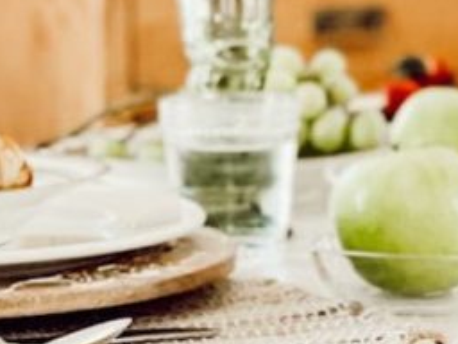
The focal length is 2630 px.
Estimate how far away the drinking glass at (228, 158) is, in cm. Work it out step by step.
Opposite edges: (240, 93), (241, 242)
Actual span ≈ 8.9 cm
Span in pixels = √((241 - 240)² + (242 - 93)²) = 149 px
Distance from the camera = focal length · actual span / span in pixels = 2630 · 8.9 / 149 = 157.1 cm
